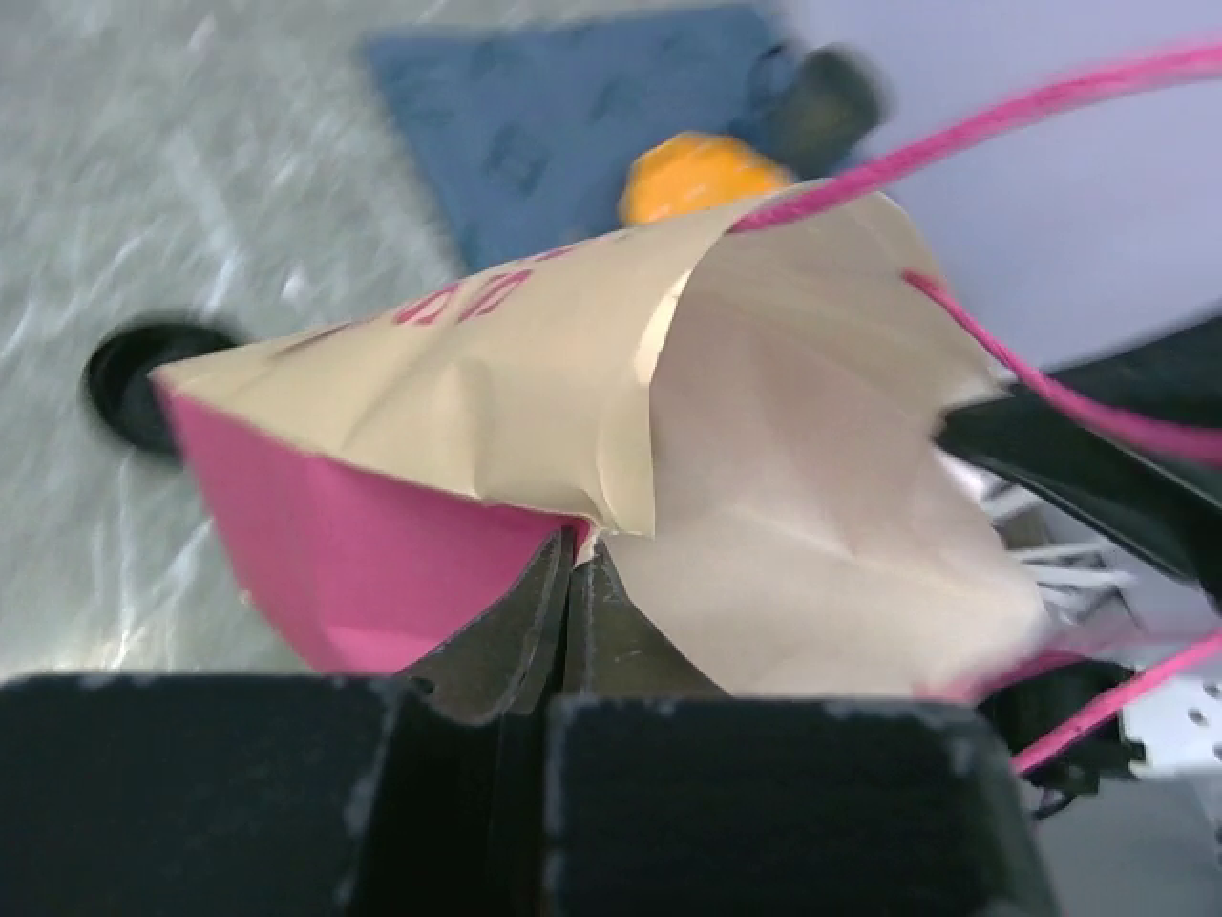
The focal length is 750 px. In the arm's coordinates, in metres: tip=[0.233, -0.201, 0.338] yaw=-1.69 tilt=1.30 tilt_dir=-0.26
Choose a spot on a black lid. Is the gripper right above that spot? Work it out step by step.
Black lid: at (121, 392)
Going straight down, the gripper lands at: (578, 552)
Gap right in the picture: about -0.142 m
Gap up in the picture: about 0.148 m
Picture right, in the arm's axes = (cos(yaw), sin(yaw)) = (cos(-1.69), sin(-1.69)) = (-0.119, -0.993)
Picture up, in the arm's axes = (-sin(yaw), cos(yaw)) = (0.993, -0.119)
Move = gap right * picture right + gap up * picture up = -0.142 * (-0.119, -0.993) + 0.148 * (0.993, -0.119) = (0.164, 0.123) m
Target = tip + move = (0.233, -0.201) + (0.164, 0.123) = (0.397, -0.078) m
Distance to move = sqrt(0.164^2 + 0.123^2) = 0.205 m
Lined up (within 0.02 m)? 0.205 >= 0.02, so no
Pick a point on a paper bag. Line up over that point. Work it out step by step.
Paper bag: at (388, 459)
Going straight down, the gripper lands at: (578, 552)
Gap right in the picture: about -0.038 m
Gap up in the picture: about 0.015 m
Picture right, in the arm's axes = (cos(yaw), sin(yaw)) = (cos(-1.69), sin(-1.69)) = (-0.119, -0.993)
Picture up, in the arm's axes = (-sin(yaw), cos(yaw)) = (0.993, -0.119)
Move = gap right * picture right + gap up * picture up = -0.038 * (-0.119, -0.993) + 0.015 * (0.993, -0.119) = (0.019, 0.036) m
Target = tip + move = (0.233, -0.201) + (0.019, 0.036) = (0.252, -0.165) m
Distance to move = sqrt(0.019^2 + 0.036^2) = 0.041 m
Lined up before the move (within 0.02 m)? 0.041 >= 0.02, so no
